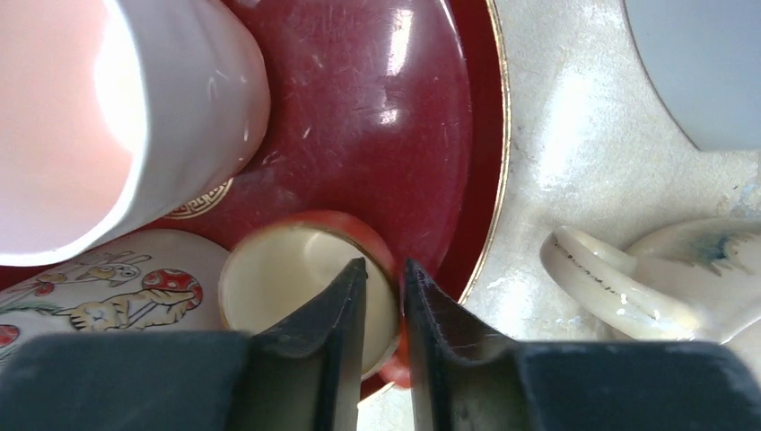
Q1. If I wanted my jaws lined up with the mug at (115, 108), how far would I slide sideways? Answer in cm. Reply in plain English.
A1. 11.6 cm left or so.

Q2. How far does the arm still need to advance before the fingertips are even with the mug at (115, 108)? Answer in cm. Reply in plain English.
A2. 6.8 cm from the fingertips.

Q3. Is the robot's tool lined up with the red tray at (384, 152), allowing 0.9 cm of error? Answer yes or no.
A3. No

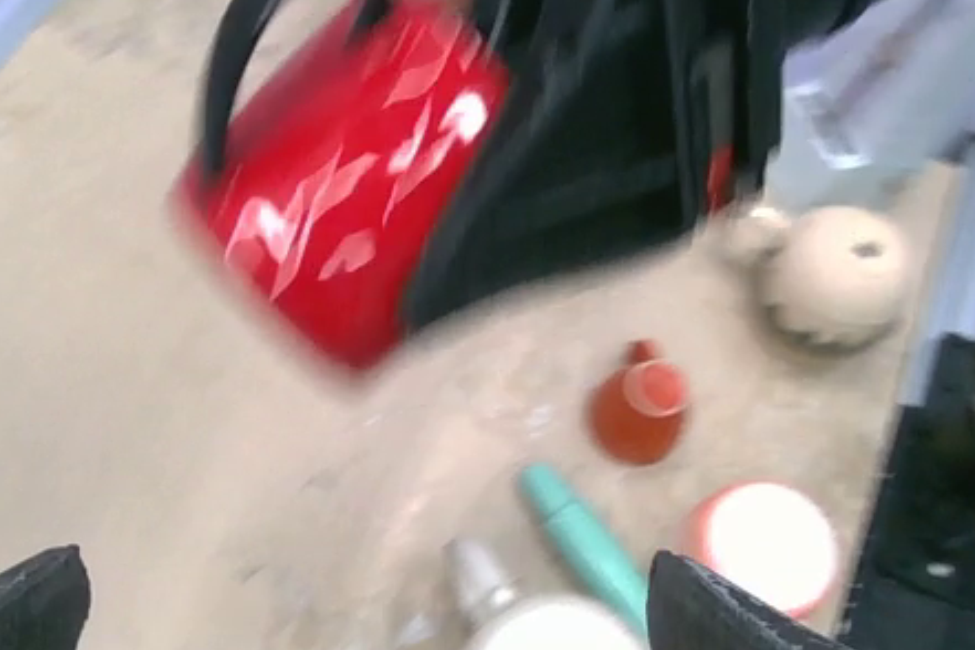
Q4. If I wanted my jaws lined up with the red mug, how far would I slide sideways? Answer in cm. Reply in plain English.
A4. 1.6 cm left or so.

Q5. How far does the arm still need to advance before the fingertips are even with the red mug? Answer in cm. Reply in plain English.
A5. 12.6 cm from the fingertips.

